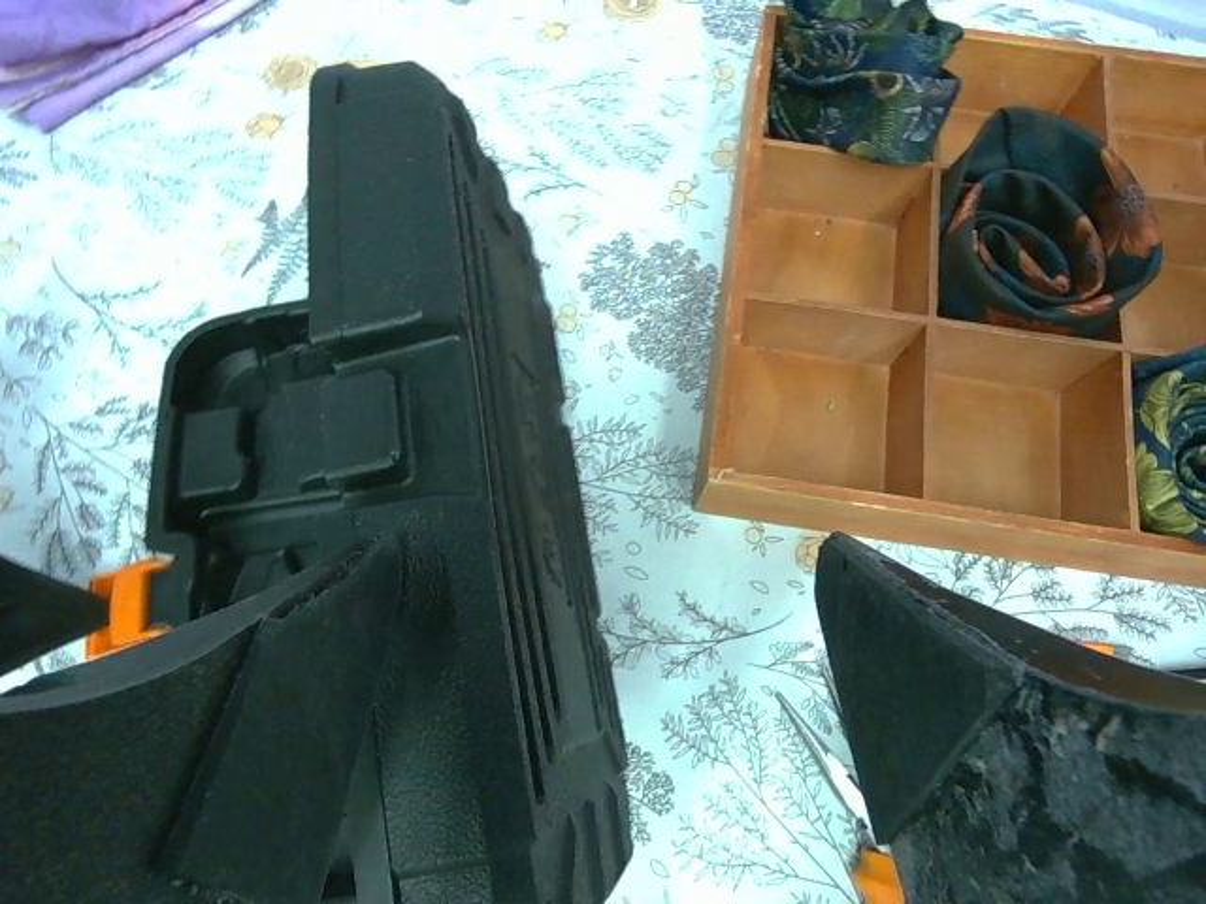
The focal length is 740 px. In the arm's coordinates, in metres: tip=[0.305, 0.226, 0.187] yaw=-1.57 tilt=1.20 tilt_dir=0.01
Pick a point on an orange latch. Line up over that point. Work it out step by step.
Orange latch: at (127, 588)
Spot straight below the gripper: (614, 637)
Gap right in the picture ≈ -0.202 m
Gap up in the picture ≈ 0.015 m
Picture right, in the arm's axes = (cos(yaw), sin(yaw)) = (cos(-1.57), sin(-1.57)) = (0.001, -1.000)
Picture up, in the arm's axes = (-sin(yaw), cos(yaw)) = (1.000, 0.001)
Move = gap right × picture right + gap up × picture up = -0.202 × (0.001, -1.000) + 0.015 × (1.000, 0.001) = (0.015, 0.202) m
New position = tip + move = (0.305, 0.226) + (0.015, 0.202) = (0.320, 0.428) m
Length of the move = √(0.015² + 0.202²) = 0.203 m
Lined up to begin with (within 0.02 m)? 0.203 ≥ 0.02, so no
